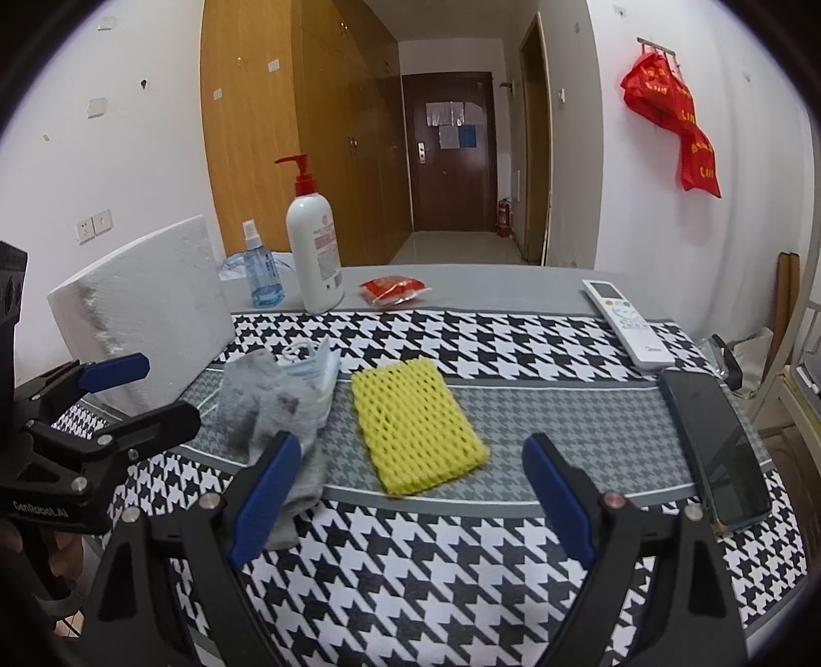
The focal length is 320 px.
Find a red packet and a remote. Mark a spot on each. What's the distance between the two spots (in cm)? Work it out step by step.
Red packet: at (392, 289), depth ≈ 36.5 cm
Remote: at (625, 322), depth ≈ 27.6 cm
Offset in the image plane ≈ 25.3 cm
Depth offset = 36.5 - 27.6 = 8.9 cm
Straight-line distance = sqrt(offset in the image plane^2 + depth offset^2) = sqrt(25.3^2 + 8.9^2) = 26.8 cm
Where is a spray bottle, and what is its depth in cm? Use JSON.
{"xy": [261, 272], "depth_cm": 40.0}
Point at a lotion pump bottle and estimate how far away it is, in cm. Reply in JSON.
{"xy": [312, 256], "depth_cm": 34.1}
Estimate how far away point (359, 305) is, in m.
0.39
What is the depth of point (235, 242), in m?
1.46
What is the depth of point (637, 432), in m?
0.19
